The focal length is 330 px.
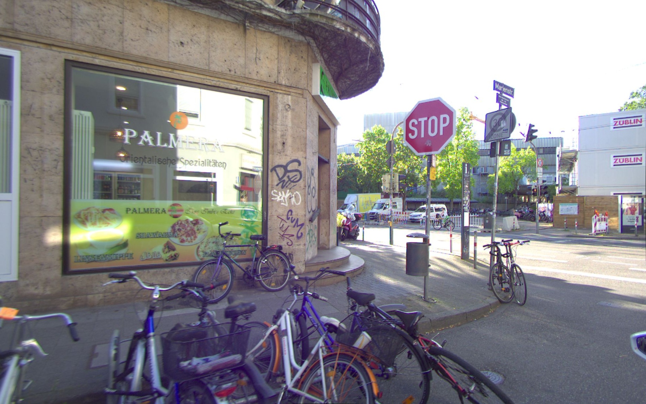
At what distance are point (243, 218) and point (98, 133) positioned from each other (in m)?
5.54

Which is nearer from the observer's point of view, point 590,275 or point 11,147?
point 11,147

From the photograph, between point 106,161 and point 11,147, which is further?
point 106,161

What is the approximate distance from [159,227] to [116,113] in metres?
3.28

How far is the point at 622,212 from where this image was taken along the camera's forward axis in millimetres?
21425

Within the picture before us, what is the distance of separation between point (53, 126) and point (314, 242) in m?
4.53

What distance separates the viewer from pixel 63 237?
4.42m

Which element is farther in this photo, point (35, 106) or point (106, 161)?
point (106, 161)

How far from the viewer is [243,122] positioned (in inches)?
295

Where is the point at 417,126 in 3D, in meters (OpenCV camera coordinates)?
(1.56, -1.27, 5.59)

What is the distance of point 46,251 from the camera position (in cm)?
429

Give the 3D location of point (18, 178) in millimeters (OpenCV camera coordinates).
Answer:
(-3870, -317, 4177)

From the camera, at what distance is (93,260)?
4625 millimetres

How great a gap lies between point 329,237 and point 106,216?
5.03 metres

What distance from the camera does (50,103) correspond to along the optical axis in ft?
14.1

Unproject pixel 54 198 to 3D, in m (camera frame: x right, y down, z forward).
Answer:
(-3.56, -0.08, 4.35)

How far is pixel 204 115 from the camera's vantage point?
22.7 feet

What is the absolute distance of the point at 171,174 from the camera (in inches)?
367

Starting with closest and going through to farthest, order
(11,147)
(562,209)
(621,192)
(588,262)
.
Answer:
(11,147)
(588,262)
(621,192)
(562,209)

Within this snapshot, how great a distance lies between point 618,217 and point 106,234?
27737mm

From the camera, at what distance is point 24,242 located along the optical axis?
4.18 metres

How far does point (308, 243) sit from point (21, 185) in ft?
14.3

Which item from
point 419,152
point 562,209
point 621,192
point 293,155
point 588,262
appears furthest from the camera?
point 562,209
